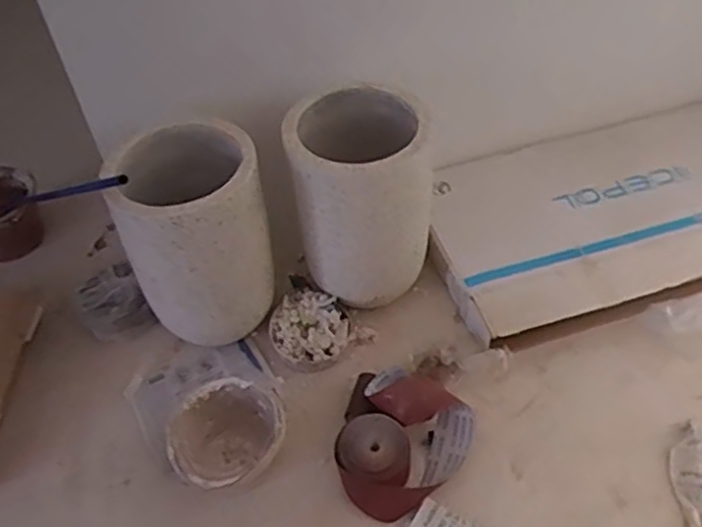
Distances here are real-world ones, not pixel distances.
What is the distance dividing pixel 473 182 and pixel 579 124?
1.120 ft

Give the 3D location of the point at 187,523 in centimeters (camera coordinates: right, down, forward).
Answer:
(-36.1, 57.4, 155.7)

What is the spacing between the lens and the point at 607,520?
149.2 cm

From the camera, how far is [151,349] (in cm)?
178.2

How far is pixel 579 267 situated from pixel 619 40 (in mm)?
601

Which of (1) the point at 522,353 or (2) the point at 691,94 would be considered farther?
(2) the point at 691,94

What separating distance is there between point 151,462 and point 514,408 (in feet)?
2.81

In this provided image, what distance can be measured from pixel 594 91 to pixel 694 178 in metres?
0.37

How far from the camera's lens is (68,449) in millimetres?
1613

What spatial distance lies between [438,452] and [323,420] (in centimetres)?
28.5

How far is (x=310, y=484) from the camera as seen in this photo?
62.45 inches

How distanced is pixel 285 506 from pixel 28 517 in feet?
1.79

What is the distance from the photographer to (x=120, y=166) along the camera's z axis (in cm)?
150.9

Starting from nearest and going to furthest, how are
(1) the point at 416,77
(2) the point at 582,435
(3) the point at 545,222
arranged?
(1) the point at 416,77 → (2) the point at 582,435 → (3) the point at 545,222

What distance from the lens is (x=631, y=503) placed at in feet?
4.94

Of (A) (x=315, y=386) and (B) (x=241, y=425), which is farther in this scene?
(A) (x=315, y=386)

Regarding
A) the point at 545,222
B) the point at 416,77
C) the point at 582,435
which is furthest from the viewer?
the point at 545,222

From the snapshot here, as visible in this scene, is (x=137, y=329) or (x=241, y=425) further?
(x=137, y=329)

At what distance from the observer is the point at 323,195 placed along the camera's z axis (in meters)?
1.51

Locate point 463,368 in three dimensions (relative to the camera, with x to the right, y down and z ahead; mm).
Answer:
(270, 253, 1694)

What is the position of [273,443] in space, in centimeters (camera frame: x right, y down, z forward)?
(-16.5, 38.2, 150.1)

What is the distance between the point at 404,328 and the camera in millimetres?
1842

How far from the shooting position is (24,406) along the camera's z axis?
5.353 feet
